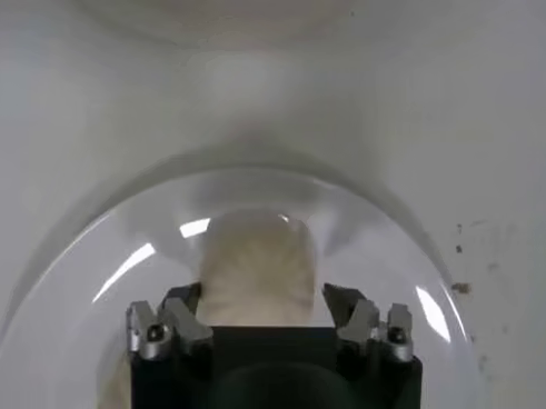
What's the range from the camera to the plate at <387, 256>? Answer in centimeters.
26.3 cm
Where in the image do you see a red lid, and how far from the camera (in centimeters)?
The camera can't see the red lid from here.
